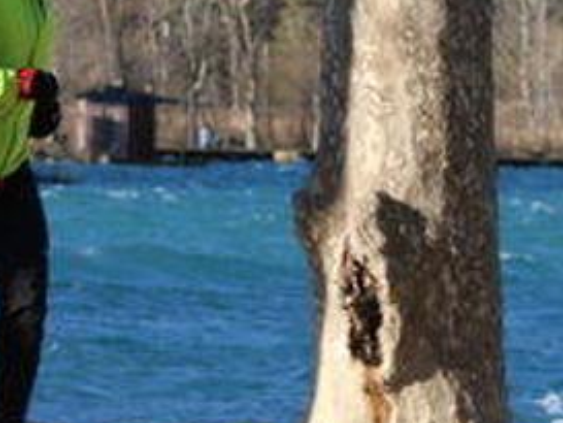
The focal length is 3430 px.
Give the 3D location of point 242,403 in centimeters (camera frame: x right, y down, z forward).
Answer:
(-31, 151, 2704)

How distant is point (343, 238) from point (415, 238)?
0.28 m

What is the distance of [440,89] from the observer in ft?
41.7

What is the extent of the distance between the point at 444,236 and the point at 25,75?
6.16ft

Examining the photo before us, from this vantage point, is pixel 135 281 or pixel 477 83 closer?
pixel 477 83

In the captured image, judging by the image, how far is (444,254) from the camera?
12.8 meters

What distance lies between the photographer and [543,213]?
78673 mm

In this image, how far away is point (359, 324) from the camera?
41.8 feet

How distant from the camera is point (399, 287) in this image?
12.7m

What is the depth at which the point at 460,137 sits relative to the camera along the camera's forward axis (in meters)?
12.8

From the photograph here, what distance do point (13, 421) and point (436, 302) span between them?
5.47 feet

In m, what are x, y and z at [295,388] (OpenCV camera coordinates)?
(0.12, 1.48, 28.66)

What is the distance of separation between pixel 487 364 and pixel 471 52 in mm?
1171

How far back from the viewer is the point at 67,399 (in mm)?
27109

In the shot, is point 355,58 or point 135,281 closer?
point 355,58

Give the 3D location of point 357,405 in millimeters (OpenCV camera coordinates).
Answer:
(284, 724, 12831)

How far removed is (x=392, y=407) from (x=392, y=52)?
1318 mm

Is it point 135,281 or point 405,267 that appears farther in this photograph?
point 135,281

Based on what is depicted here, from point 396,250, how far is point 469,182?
15.2 inches

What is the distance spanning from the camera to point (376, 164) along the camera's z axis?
1275cm

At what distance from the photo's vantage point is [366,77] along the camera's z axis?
504 inches
